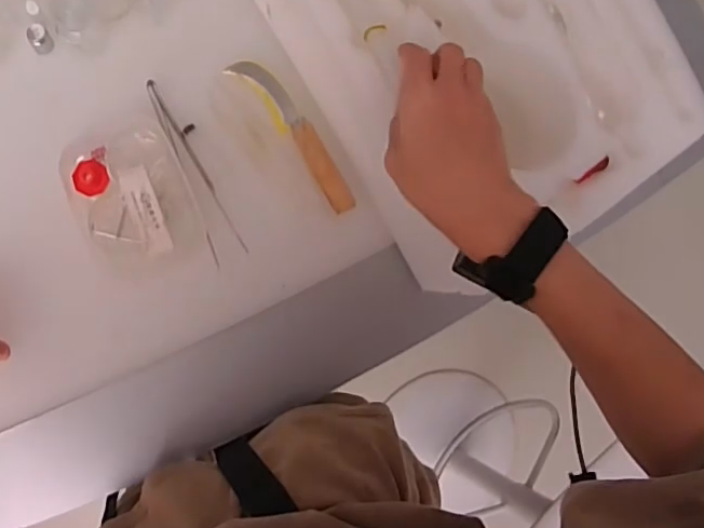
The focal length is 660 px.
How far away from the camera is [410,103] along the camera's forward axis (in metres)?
0.419

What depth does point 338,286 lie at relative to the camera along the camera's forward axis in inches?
25.18

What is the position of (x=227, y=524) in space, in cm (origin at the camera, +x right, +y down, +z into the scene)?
(-7.7, 17.7, 41.6)

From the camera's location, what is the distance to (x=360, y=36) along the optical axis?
19.62 inches

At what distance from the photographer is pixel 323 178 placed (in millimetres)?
632

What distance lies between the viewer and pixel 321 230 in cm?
63.5

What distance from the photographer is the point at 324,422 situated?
1.808ft

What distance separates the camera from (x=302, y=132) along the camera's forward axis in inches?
24.90

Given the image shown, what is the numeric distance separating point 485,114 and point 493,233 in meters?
0.085

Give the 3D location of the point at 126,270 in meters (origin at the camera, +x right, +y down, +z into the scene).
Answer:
(-0.208, 0.008, 0.590)

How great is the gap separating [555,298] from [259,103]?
1.211ft

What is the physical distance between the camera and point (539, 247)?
0.394 m

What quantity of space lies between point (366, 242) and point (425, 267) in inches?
2.62

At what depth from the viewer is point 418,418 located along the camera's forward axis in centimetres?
136.8

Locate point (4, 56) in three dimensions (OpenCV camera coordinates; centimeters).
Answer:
(-34.4, -20.6, 57.3)
